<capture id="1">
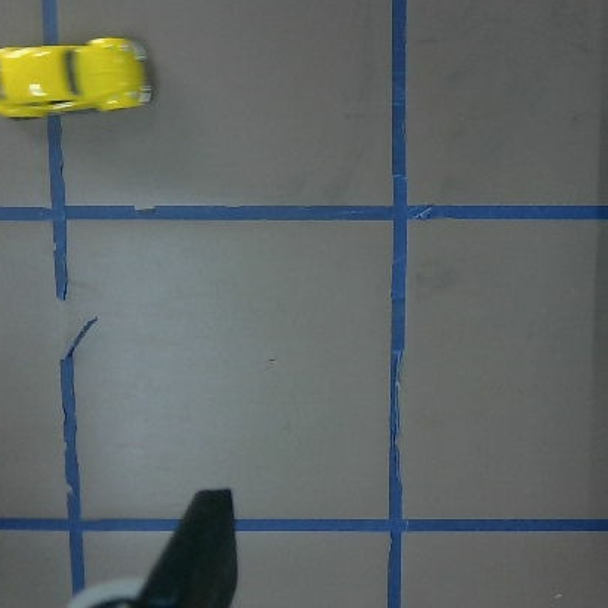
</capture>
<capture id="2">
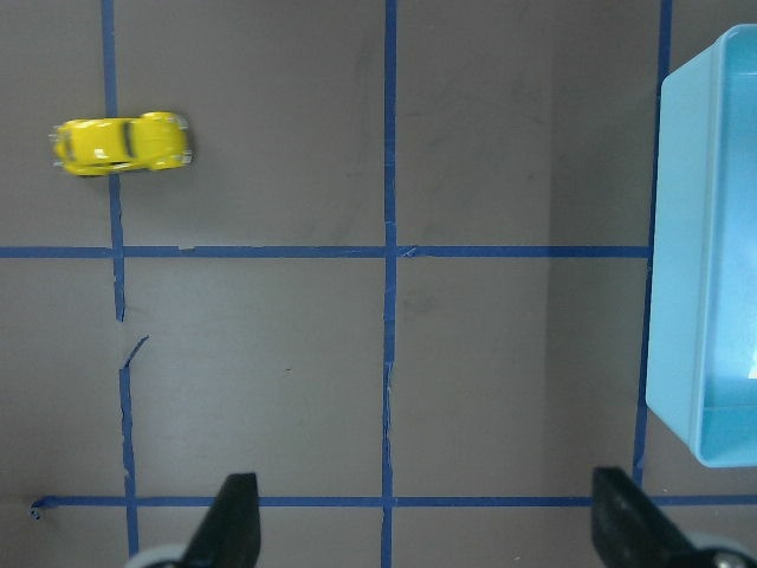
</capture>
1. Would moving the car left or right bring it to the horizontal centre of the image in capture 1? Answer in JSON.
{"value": "right"}
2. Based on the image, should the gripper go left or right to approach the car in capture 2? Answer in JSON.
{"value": "left"}
